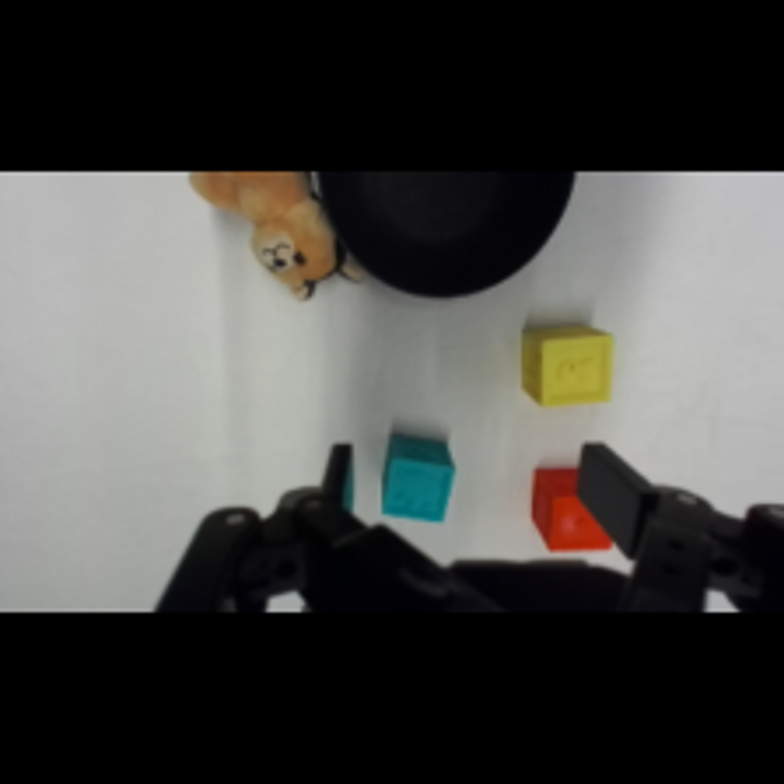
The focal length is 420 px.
1. In comparison with the teal cube seen at (418, 474), is the red cube seen at (568, 509) positioned left or right in the photo?
right
2. Fingers open to 10 centimeters. Is the teal cube seen at (418, 474) narrow enough for them? True or false?
true
